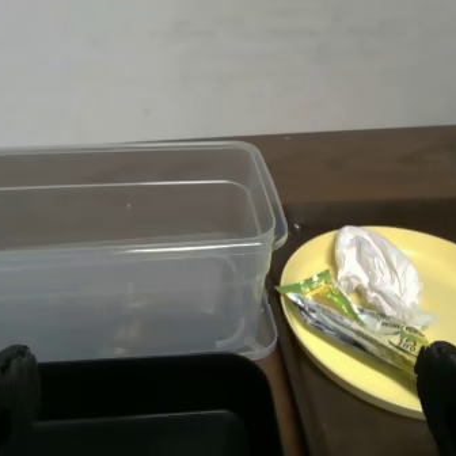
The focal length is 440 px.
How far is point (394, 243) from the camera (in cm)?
35.6
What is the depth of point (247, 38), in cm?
55.4
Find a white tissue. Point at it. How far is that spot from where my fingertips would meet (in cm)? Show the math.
Where the fingertips would meet: at (221, 368), depth: about 9.5 cm
White tissue: at (377, 274), depth: about 33.4 cm
Ahead = object depth - fingertip depth = 33.4 - 9.5 = 23.9 cm
Right of the fingertips: about 11.6 cm
Down from the fingertips: about 1.4 cm
Straight-line distance = sqrt(ahead^2 + right^2 + down^2) = sqrt(23.9^2 + 11.6^2 + 1.4^2) = 26.6 cm
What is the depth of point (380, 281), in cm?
33.1
